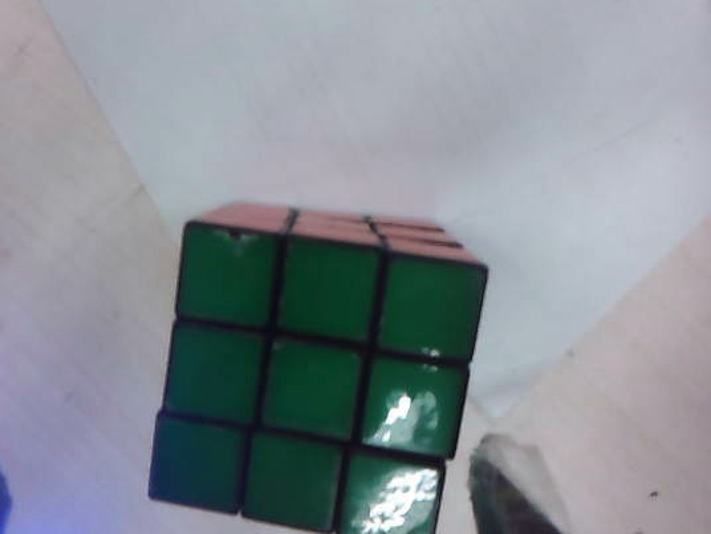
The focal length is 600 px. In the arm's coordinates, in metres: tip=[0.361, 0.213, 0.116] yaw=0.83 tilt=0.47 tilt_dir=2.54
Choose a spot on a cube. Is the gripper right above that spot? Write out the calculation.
Cube: at (320, 389)
Spot straight below the gripper: (260, 411)
Gap right in the picture ≈ 0.012 m
Gap up in the picture ≈ 0.005 m
Picture right, in the arm's axes = (cos(yaw), sin(yaw)) = (cos(0.83), sin(0.83)) = (0.675, 0.738)
Picture up, in the arm's axes = (-sin(yaw), cos(yaw)) = (-0.738, 0.675)
Move = gap right · picture right + gap up · picture up = 0.012 · (0.675, 0.738) + 0.005 · (-0.738, 0.675) = (0.004, 0.012) m
New position = tip + move = (0.361, 0.213) + (0.004, 0.012) = (0.365, 0.225) m
Distance to move = √(0.004² + 0.012²) = 0.013 m
Lined up (within 0.02 m)? 0.013 < 0.02, so yes
